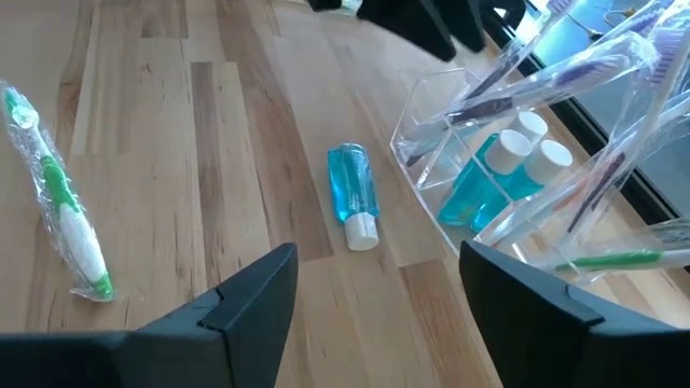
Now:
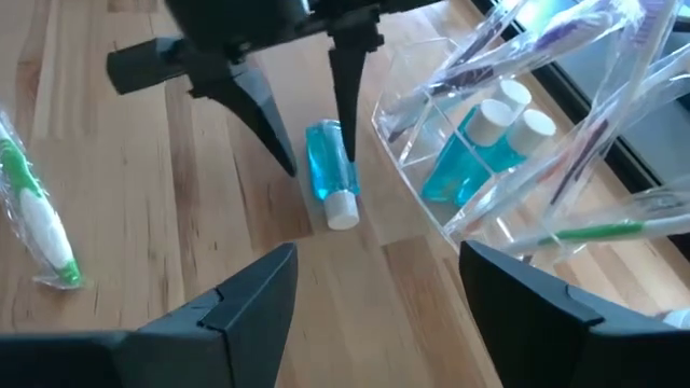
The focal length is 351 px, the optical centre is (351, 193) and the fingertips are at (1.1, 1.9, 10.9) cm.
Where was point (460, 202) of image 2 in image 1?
[477, 227]
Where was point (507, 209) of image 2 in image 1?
[523, 236]
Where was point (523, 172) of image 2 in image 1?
[540, 200]
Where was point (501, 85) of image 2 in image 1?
[519, 116]
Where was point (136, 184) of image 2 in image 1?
[165, 202]
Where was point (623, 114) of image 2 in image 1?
[640, 147]
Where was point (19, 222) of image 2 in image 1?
[58, 235]
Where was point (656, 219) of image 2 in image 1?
[673, 250]
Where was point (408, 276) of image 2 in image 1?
[424, 298]
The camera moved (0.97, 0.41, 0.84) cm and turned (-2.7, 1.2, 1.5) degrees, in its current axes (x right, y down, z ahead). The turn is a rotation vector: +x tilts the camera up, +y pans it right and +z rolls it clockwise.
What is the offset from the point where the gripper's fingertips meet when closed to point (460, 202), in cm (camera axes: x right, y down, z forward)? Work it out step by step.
In image 1: (477, 227)
Lens distortion: small
Without the rotation = (477, 227) rotated by (2.7, -1.2, -1.5) degrees = (469, 207)
Shift in x = 469 - 460 = 9 px, too small to triangulate
Estimated depth ≈ 27.3 cm
Right of the camera = (x - centre x) × depth / focal length = (460 - 351) × 27.3 / 351 = 8.5 cm
Down from the camera = (y - centre y) × depth / focal length = (202 - 193) × 27.3 / 351 = 0.7 cm
Offset = (right, down, depth) - fingertips = (8.5, 0.7, 27.3) - (1.1, 1.9, 10.9) = (7.4, -1.2, 16.4) cm
Between the fingers? no
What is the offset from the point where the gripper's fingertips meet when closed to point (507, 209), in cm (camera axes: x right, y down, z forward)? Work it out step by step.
In image 1: (523, 236)
Lens distortion: small
Without the rotation = (523, 236) rotated by (2.7, -1.2, -1.5) degrees = (514, 215)
Shift in x = 514 - 507 = 7 px, too small to triangulate
Estimated depth ≈ 21.8 cm
Right of the camera = (x - centre x) × depth / focal length = (507 - 351) × 21.8 / 351 = 9.7 cm
Down from the camera = (y - centre y) × depth / focal length = (209 - 193) × 21.8 / 351 = 1.0 cm
Offset = (right, down, depth) - fingertips = (9.7, 1.0, 21.8) - (1.1, 1.9, 10.9) = (8.6, -0.9, 10.9) cm
Between the fingers? no
